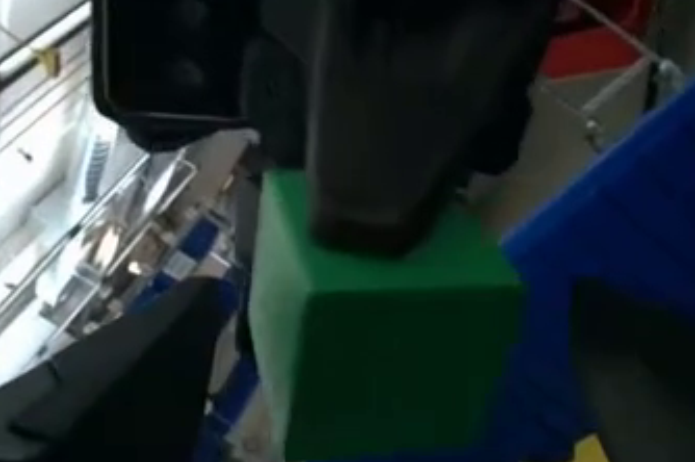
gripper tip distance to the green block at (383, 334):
0.016 metres
